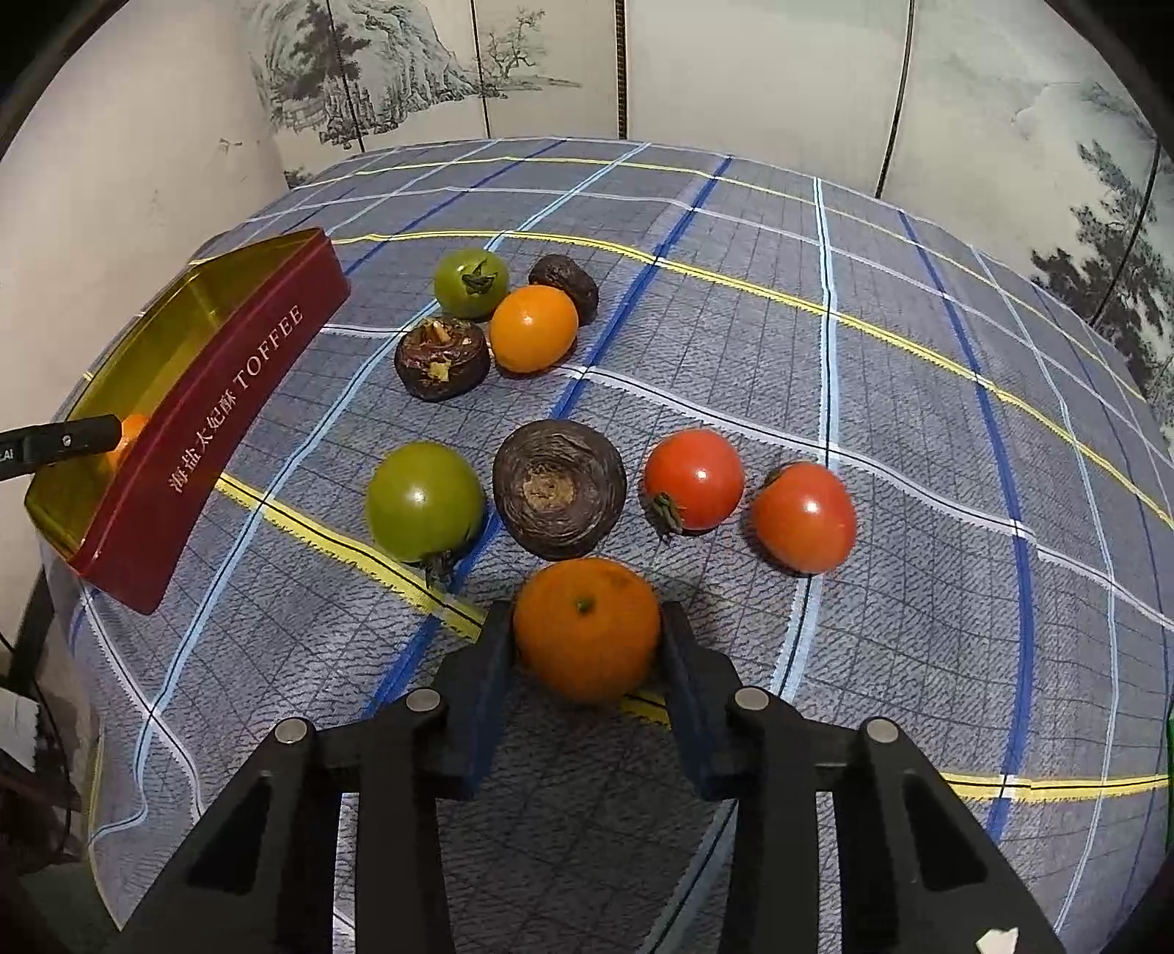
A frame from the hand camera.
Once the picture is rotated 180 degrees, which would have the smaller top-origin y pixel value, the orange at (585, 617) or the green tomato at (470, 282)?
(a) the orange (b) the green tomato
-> a
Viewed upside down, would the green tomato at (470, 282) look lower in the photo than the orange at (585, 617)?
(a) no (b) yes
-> b
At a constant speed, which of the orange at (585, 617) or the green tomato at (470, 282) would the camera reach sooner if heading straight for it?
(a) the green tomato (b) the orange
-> b
